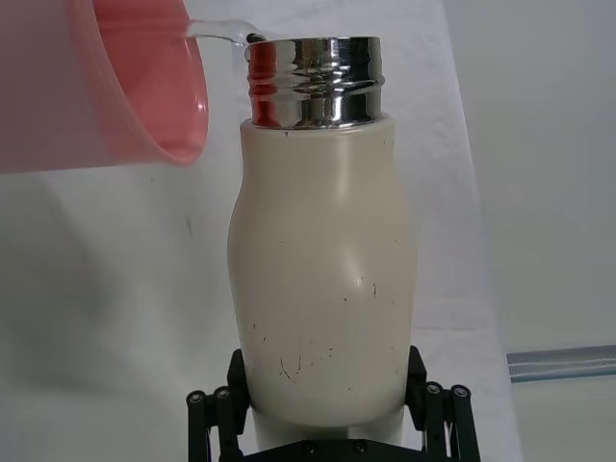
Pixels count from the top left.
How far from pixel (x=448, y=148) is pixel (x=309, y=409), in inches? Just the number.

18.0

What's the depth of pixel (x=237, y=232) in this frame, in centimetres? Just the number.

13.1

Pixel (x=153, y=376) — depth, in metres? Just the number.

0.231

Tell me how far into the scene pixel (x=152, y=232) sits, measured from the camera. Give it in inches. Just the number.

10.0

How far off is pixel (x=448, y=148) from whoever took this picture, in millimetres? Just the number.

515

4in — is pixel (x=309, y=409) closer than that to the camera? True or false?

false

